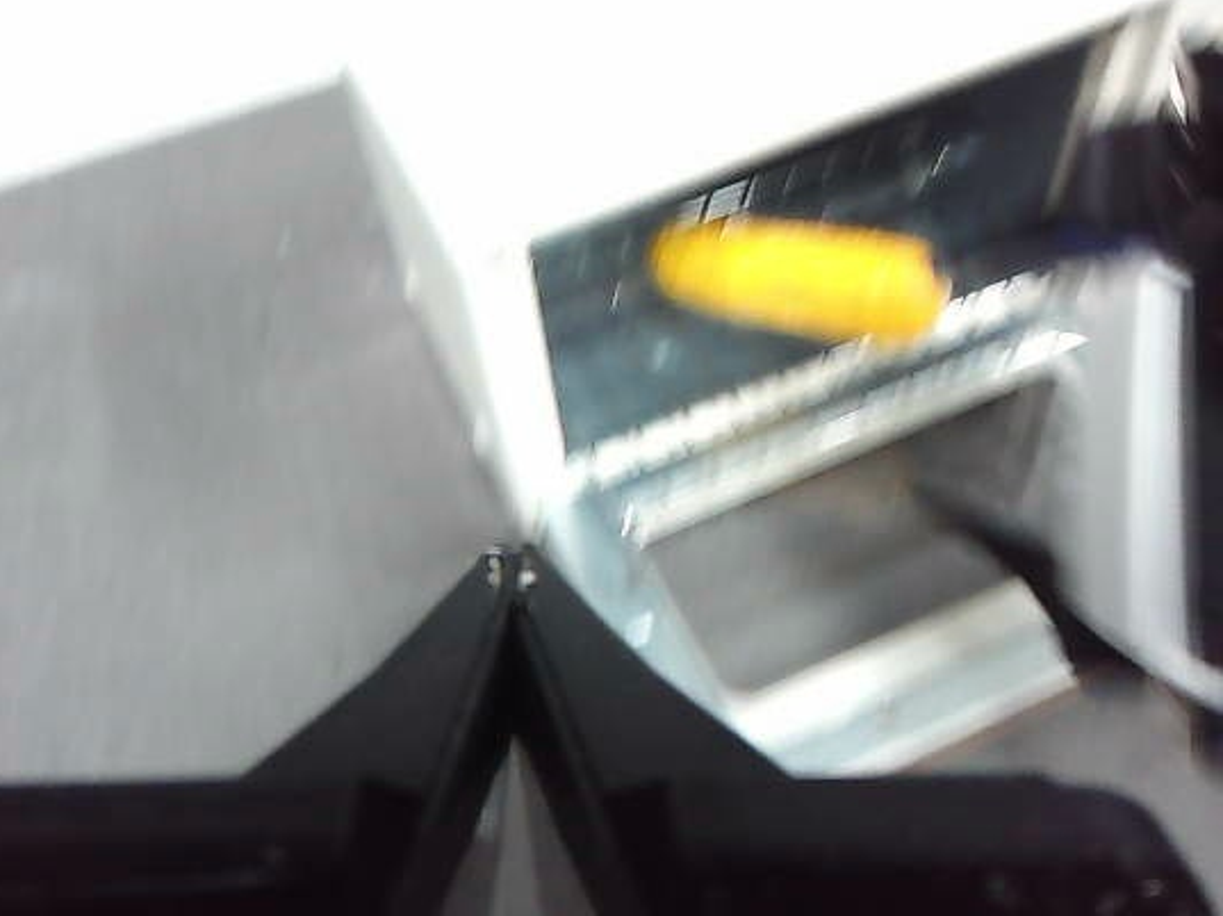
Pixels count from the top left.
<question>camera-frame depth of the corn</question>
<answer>Approx. 0.441 meters</answer>
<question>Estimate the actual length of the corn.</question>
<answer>Approx. 0.131 meters</answer>
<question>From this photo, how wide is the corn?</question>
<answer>Approx. 0.049 meters</answer>
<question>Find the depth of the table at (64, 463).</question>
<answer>Approx. 0.609 meters</answer>
